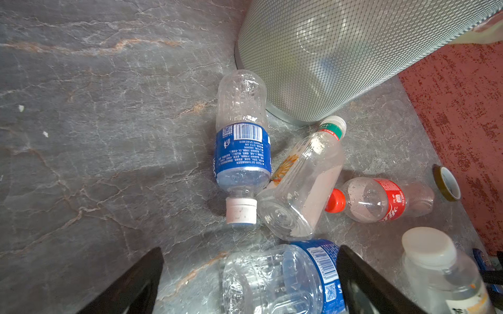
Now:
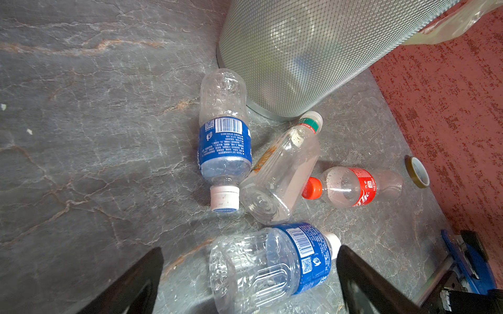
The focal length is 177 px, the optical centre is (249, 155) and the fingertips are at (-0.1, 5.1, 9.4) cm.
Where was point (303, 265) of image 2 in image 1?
[326, 291]
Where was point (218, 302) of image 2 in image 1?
out of view
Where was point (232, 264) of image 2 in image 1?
[248, 286]
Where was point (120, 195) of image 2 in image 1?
[132, 202]
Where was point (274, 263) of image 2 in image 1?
[295, 289]
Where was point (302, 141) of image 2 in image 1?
[325, 150]
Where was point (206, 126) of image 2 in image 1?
[224, 132]
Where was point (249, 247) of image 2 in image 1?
[266, 267]
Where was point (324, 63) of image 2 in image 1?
[356, 65]
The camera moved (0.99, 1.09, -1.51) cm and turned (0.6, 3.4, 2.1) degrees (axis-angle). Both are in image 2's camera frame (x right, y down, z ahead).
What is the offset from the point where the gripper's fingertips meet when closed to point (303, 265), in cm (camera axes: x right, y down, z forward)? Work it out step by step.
Same point in image 1: (326, 291)
Lens distortion: small
Corrected for the turn = (326, 291) rotated by (-0.6, -3.4, -2.1) degrees = (319, 288)
Disparity in y = 288 - 265 = 23 px
Pixels from centre = 288 - 155 = 133 px
Depth = (focal length · move down - pixels from centre · move ahead) / disparity = (177 · 1.09 - 133 · (-1.51)) / 23 = (192.93 - (-200.83)) / 23 = 393.76 / 23 = 17.1 cm
Right of the camera ≈ 5.2 cm
Down from the camera ≈ 9.9 cm
From the fingertips = (right, down, depth) - fingertips = (5.2, 9.9, 17.1) - (-0.1, 5.1, 9.4) = (5.3, 4.8, 7.7) cm
If I closed now, would that point be between the fingertips? no
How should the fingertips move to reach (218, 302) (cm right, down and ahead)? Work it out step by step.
Same point in image 1: out of view, so can't triangulate
Depth ≈ 16.3 cm
Right of the camera ≈ -2.8 cm
Down from the camera ≈ 12.7 cm
From the fingertips = (right, down, depth) - fingertips = (-2.8, 12.7, 16.3) - (-0.1, 5.1, 9.4) = (-2.7, 7.6, 6.9) cm
If I closed now, would that point be between the fingertips? no
